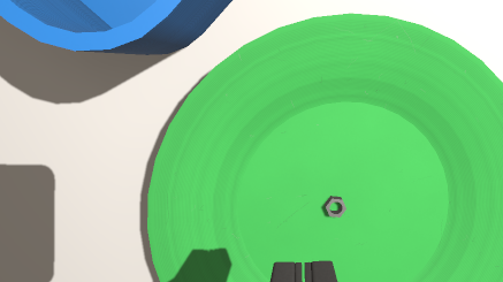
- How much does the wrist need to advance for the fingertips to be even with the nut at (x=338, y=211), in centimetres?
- Looks like 8 centimetres.
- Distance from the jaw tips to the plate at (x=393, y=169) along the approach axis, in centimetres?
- About 9 centimetres.
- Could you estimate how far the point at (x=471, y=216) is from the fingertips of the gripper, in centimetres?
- About 14 centimetres from the point at (x=471, y=216).
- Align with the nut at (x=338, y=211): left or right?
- The answer is right.
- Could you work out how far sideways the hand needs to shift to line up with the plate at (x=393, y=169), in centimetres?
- 5 centimetres to the right or so.
